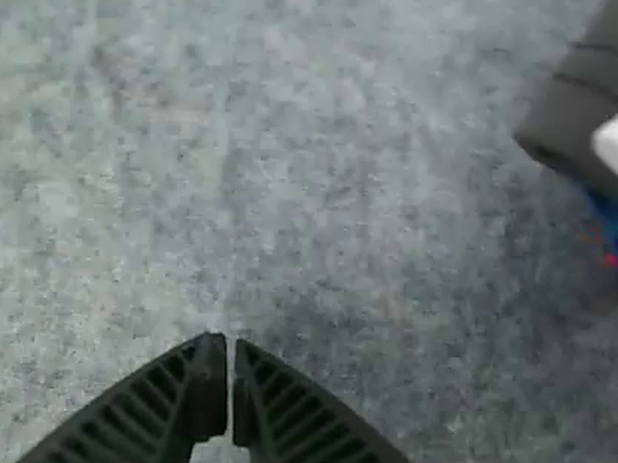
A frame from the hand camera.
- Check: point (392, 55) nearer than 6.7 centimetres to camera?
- no
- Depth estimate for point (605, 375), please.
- Looks like 14.7 centimetres.
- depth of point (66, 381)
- I'd estimate 14.0 centimetres.
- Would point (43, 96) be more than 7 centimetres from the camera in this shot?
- yes
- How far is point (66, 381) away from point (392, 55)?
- The distance is about 10.3 centimetres.
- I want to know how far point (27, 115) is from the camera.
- About 15.1 centimetres.
